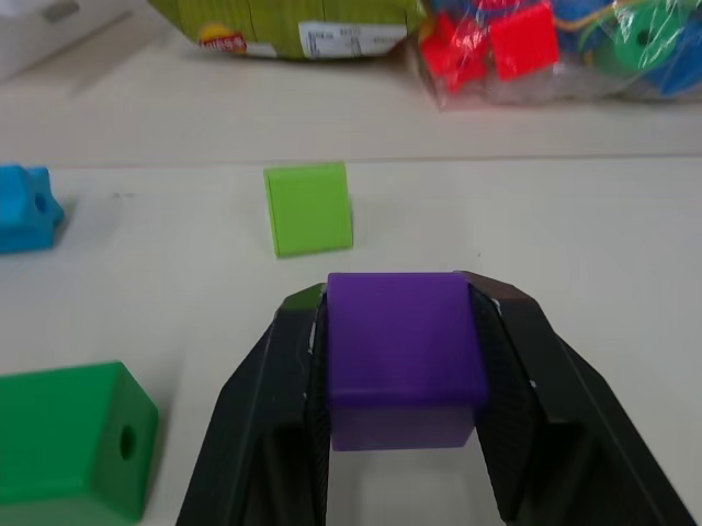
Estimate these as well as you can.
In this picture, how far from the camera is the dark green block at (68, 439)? 8.2 cm
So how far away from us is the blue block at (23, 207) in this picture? 15.4 cm
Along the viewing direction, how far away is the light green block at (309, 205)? 15.6 cm
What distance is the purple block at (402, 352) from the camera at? 7.6 cm
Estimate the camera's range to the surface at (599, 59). 24.8 cm
